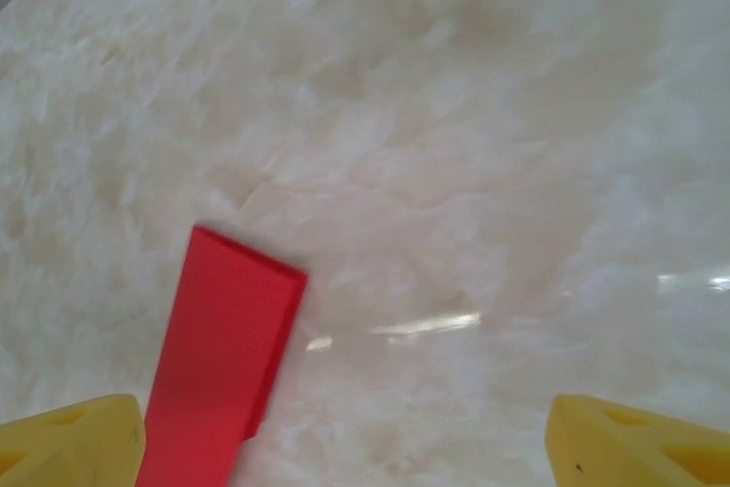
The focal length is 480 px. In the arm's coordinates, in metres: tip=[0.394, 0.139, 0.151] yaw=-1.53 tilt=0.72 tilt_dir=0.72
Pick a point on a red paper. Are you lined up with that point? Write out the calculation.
Red paper: pixel (239, 298)
Spot straight below the gripper: (492, 338)
Gap right in the picture ≈ -0.139 m
Gap up in the picture ≈ 0.016 m
Picture right, in the arm's axes = (cos(yaw), sin(yaw)) = (cos(-1.53), sin(-1.53)) = (0.041, -0.999)
Picture up, in the arm's axes = (-sin(yaw), cos(yaw)) = (0.999, 0.041)
Move = gap right · picture right + gap up · picture up = -0.139 · (0.041, -0.999) + 0.016 · (0.999, 0.041) = (0.010, 0.140) m
Goal = tip + move = (0.394, 0.139) + (0.010, 0.140) = (0.404, 0.279) m
Length of the move = √(0.010² + 0.140²) = 0.140 m
Lined up (within 0.02 m)? 0.140 ≥ 0.02, so no
